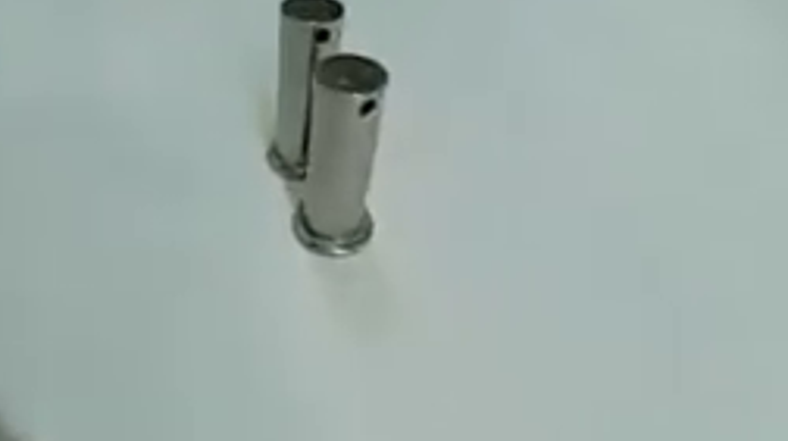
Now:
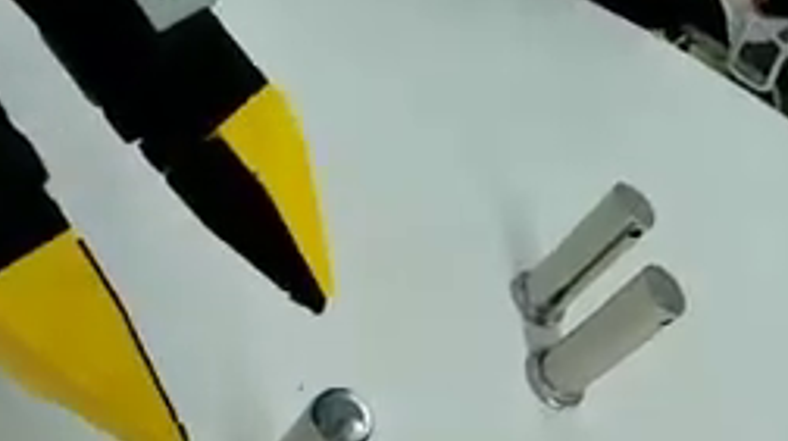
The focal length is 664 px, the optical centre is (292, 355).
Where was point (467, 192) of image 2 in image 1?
[210, 86]
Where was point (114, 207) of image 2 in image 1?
out of view
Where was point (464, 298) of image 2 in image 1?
[209, 188]
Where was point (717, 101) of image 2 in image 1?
out of view
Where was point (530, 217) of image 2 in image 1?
hidden
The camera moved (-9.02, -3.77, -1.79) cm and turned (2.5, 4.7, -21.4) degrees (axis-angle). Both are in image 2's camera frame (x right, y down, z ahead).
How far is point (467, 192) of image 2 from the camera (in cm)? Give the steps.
Same point in image 1: (210, 86)
Lens distortion: too large to triangulate
Depth by eye ≈ 27.7 cm
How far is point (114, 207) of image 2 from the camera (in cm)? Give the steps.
Same point in image 1: out of view, so can't triangulate
Depth by eye ≈ 21.5 cm
